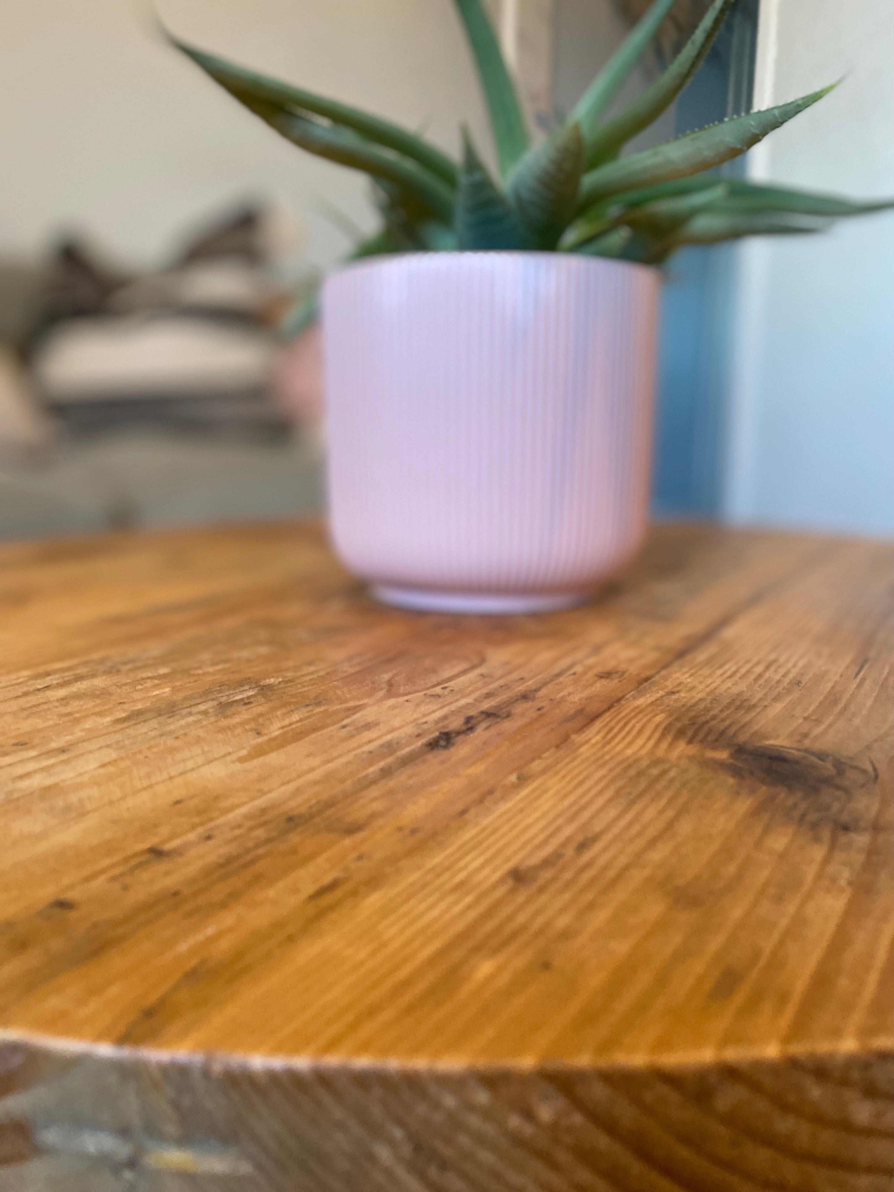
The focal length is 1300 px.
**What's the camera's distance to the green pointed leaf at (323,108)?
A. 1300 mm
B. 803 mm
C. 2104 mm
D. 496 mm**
D

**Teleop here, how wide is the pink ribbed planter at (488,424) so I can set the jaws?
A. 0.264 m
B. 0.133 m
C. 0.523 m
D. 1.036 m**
B

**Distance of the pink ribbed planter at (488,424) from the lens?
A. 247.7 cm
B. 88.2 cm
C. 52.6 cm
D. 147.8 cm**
C

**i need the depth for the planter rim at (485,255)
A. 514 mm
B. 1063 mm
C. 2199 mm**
A

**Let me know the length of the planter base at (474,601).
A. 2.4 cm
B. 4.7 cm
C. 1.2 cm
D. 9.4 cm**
D

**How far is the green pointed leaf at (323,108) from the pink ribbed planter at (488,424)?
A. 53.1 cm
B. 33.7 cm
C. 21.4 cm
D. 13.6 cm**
D

